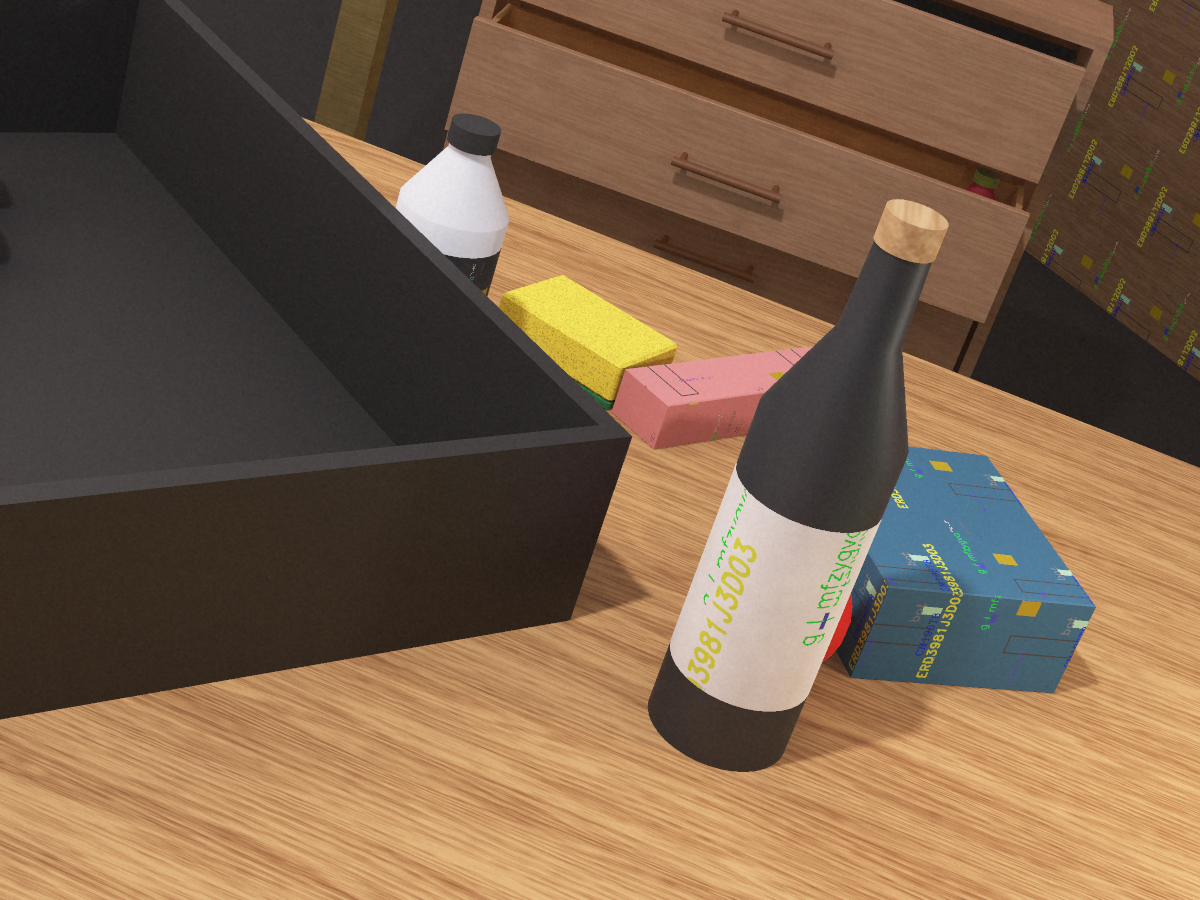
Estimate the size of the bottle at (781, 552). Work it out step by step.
Real size ≈ 30.6 cm
Endpoints: (696, 760), (925, 206)
Size in the image = √((925 − 696)² + (760 − 206)²) = 599 px
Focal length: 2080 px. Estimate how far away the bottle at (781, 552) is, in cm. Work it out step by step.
Depth = focal length × real size ÷ size in the image = 2080 × 30.6 ÷ 599 = 106.3 cm
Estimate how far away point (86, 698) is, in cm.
95.9
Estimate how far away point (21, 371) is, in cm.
118.6
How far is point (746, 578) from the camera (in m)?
1.007
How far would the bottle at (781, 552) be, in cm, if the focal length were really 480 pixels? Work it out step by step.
Depth = focal length × real size ÷ size in the image = 480 × 30.6 ÷ 599 = 24.5 cm
